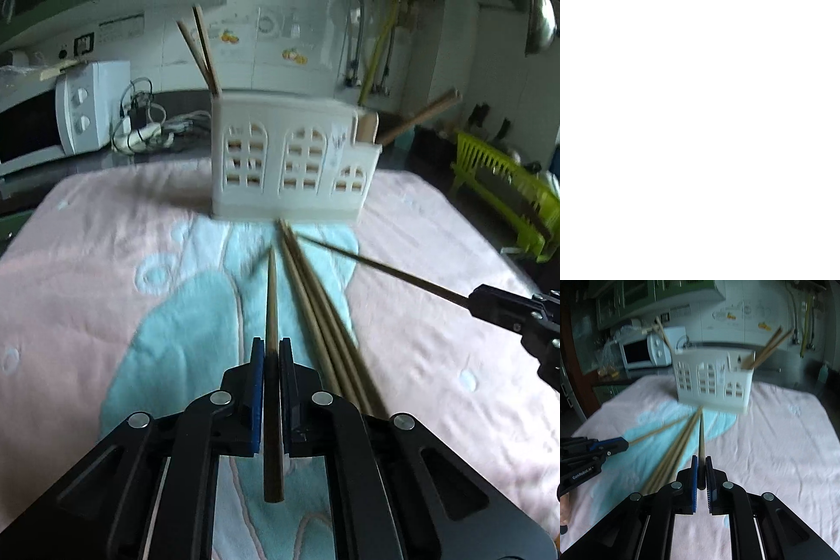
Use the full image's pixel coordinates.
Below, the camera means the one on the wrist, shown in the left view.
the white utensil holder at pixel [292, 172] depth value - 27 cm
estimated depth of the spot at pixel [193, 217] - 30 cm
nearer the camera, the spot at pixel [360, 331] or the spot at pixel [355, 155] - the spot at pixel [360, 331]
nearest to cam (the spot at pixel [483, 356]|the spot at pixel [205, 91]) - the spot at pixel [483, 356]
estimated depth of the spot at pixel [88, 166] - 45 cm
